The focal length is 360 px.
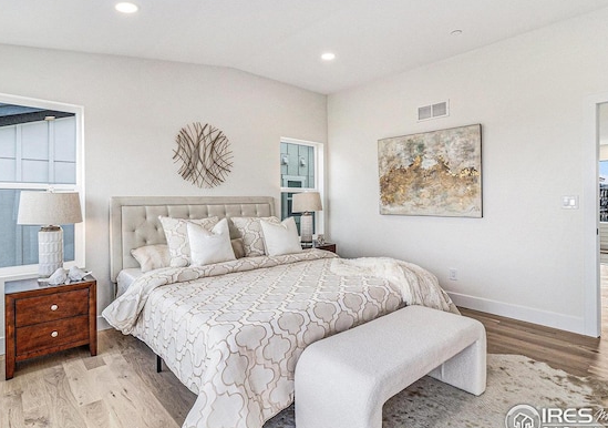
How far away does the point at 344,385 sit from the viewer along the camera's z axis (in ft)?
5.17

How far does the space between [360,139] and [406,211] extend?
1.18 m

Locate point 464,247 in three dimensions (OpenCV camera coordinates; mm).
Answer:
(1705, 363, 3954)

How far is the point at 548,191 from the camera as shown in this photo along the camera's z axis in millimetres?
3399

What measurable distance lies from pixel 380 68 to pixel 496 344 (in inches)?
120

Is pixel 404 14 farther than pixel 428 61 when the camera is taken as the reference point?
No

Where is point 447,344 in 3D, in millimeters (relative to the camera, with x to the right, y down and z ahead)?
(765, 696, 1960)

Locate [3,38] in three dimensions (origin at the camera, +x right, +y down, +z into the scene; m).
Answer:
(-2.26, -1.32, 2.66)

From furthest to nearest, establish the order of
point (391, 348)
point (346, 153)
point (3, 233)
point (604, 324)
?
1. point (346, 153)
2. point (604, 324)
3. point (3, 233)
4. point (391, 348)

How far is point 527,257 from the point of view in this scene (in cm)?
353

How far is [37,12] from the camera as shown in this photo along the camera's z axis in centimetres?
239

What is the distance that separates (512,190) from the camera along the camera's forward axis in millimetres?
3613

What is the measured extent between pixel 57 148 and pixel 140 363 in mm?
1994

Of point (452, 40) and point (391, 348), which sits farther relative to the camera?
point (452, 40)

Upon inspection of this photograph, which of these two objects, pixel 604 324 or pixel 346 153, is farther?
pixel 346 153

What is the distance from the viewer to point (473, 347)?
221cm

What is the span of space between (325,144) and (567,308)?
336 cm

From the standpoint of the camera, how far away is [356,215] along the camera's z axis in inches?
195

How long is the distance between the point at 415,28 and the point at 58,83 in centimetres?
310

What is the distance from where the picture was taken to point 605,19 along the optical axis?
10.1ft

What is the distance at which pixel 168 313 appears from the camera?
7.15 ft

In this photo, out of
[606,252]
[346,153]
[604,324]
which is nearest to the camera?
[604,324]

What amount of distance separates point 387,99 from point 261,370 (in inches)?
147
